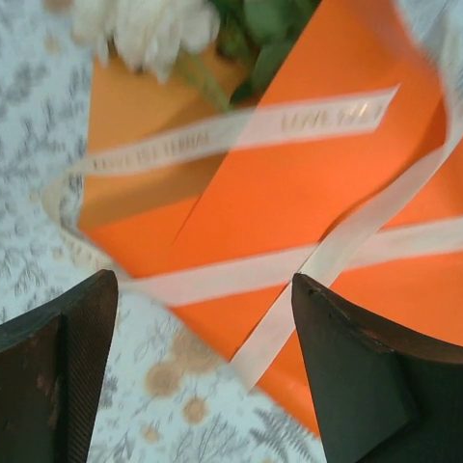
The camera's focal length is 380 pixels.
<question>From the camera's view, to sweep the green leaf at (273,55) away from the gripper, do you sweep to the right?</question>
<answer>yes</answer>
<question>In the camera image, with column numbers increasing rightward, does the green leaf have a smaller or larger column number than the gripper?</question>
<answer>larger</answer>
